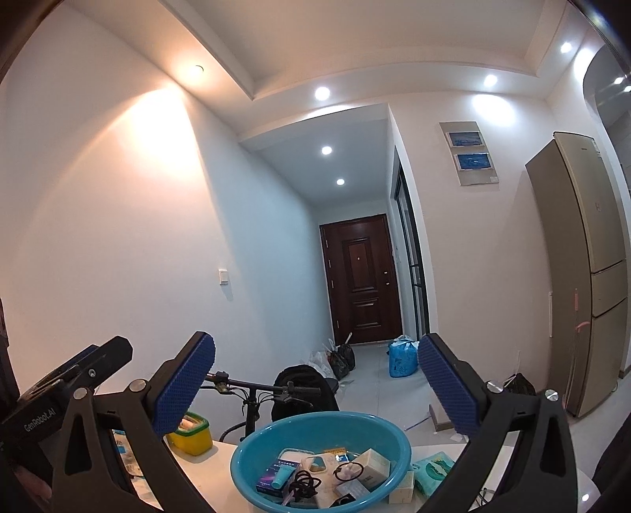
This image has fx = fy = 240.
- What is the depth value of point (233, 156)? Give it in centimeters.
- About 172.2 cm.
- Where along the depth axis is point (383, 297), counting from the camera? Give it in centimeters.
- Close to 399.4 cm.
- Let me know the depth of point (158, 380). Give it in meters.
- 0.069 m or so.
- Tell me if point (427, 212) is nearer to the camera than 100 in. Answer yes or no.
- yes
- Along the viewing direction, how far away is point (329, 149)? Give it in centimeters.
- Roughly 227.9 cm.
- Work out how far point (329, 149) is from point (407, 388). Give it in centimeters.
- Approximately 254.2 cm.
